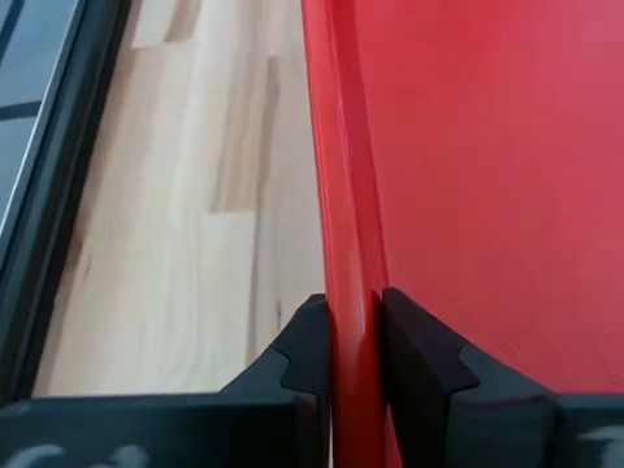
Next: depth of the spot at pixel (3, 37) minus depth of the spot at pixel (216, 346). Round it.
about 182 cm
Next: depth of the spot at pixel (152, 96) minus depth of the spot at pixel (429, 22). Round it.
about 7 cm
Next: depth of the spot at pixel (211, 167) minus depth of the spot at pixel (436, 21). Round it.
about 4 cm
camera to the spot at pixel (215, 324) distance pls
Round it.
about 18 cm
how far is it the spot at pixel (3, 37) to the spot at pixel (211, 167)
Round it.
about 244 cm
How far does the spot at pixel (216, 346) sit from the spot at pixel (429, 22)? Round it.
about 16 cm
